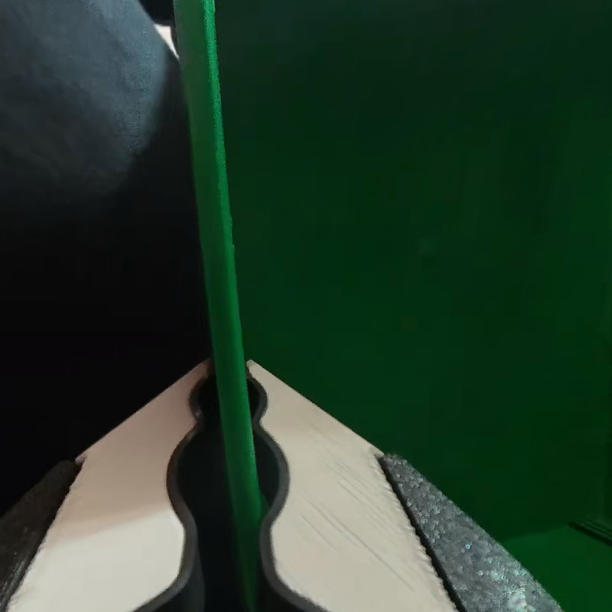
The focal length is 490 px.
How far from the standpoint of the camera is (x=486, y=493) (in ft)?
0.701

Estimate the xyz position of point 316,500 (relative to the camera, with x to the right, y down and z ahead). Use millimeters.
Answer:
(2, 35, 82)

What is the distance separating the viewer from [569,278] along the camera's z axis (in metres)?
0.232

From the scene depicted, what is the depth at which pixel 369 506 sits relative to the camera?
3.21 inches

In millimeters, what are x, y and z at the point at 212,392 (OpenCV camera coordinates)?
(-24, 23, 118)

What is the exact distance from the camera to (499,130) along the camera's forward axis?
219 mm

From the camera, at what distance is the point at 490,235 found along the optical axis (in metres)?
0.217

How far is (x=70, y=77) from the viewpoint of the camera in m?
0.186

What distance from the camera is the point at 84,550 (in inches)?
2.55

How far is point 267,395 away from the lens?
0.372 ft

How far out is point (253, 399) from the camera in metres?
0.117

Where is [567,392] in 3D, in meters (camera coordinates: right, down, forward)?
(0.112, 0.042, 0.230)

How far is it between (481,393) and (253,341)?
0.102 meters
